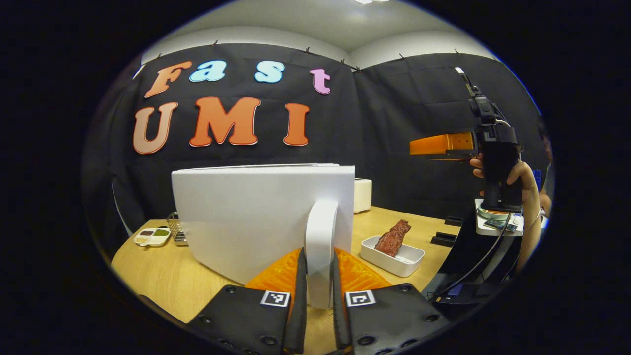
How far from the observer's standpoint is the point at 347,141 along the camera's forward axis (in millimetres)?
1109

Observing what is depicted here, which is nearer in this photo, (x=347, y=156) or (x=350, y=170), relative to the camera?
(x=350, y=170)

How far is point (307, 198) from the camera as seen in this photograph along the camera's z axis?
14.5cm

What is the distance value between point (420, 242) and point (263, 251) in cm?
48.1

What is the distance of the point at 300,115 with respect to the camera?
90.7 cm

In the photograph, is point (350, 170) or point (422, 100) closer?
point (350, 170)

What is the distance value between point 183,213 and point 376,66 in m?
1.75

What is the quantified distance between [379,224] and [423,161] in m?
0.77

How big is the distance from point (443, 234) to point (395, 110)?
105.3cm

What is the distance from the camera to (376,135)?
3.434 ft

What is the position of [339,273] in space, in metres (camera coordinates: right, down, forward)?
(0.018, 0.076, 0.094)

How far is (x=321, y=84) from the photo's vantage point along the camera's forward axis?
3.153ft

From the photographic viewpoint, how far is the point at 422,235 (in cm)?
43.7

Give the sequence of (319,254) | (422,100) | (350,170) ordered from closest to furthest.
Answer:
(319,254), (350,170), (422,100)

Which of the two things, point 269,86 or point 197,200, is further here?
point 269,86

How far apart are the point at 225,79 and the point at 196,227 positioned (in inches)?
37.00

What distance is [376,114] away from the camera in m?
1.01

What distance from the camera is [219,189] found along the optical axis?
16.8 cm

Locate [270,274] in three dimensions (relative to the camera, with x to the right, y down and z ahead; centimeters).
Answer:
(-3.2, 7.7, 9.1)

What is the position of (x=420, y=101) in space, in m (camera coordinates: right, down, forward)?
(0.854, -0.722, 0.915)

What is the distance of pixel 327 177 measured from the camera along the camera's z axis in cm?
13.9

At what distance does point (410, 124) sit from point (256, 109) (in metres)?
1.10

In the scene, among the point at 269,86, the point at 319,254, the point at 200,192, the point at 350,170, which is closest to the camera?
the point at 319,254
